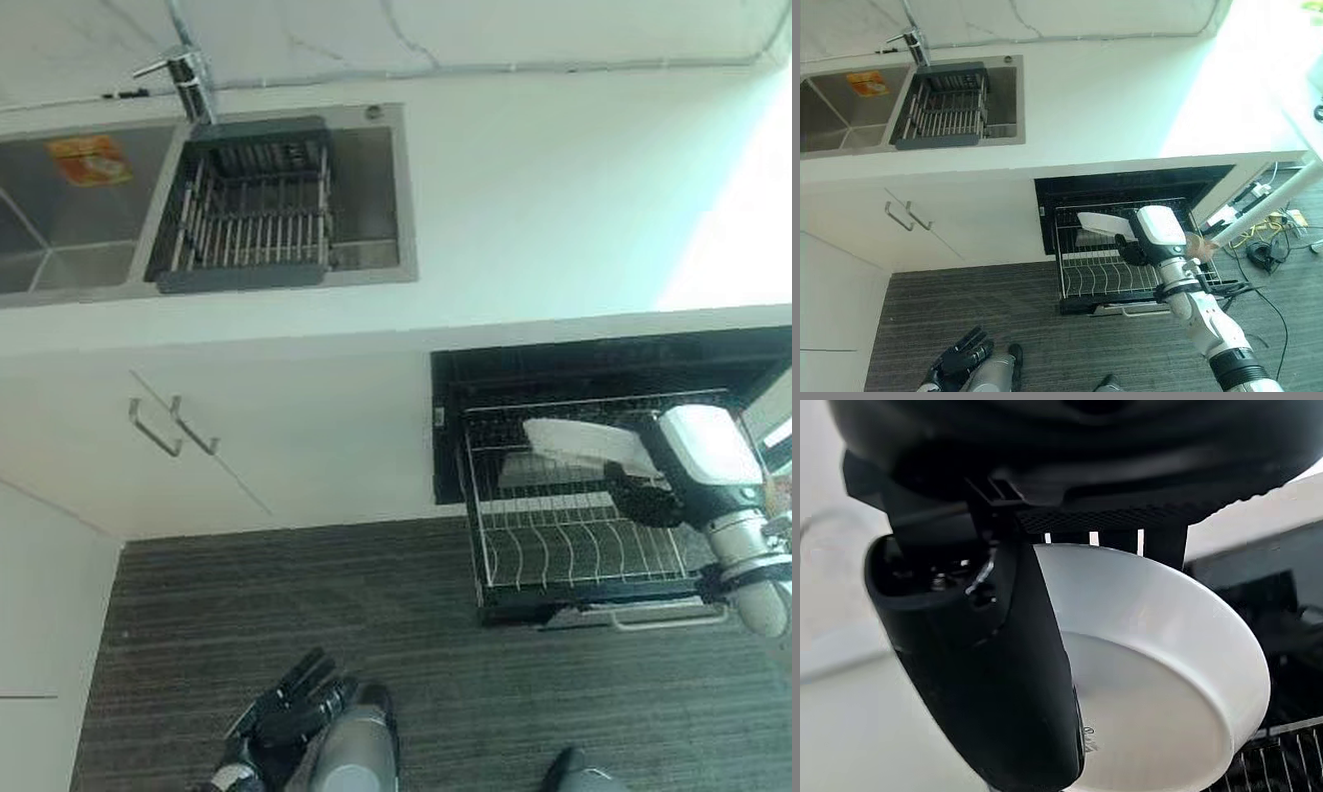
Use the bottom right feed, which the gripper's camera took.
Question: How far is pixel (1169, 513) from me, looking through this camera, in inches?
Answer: Approximately 2.8 in

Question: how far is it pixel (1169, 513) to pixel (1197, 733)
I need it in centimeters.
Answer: Approximately 9.3 cm

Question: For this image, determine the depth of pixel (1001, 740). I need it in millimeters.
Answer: Approximately 75 mm

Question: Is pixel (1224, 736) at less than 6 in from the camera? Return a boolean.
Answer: True

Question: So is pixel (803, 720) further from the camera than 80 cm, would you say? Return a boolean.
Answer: False

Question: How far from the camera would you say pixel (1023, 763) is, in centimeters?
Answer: Approximately 8.1 cm

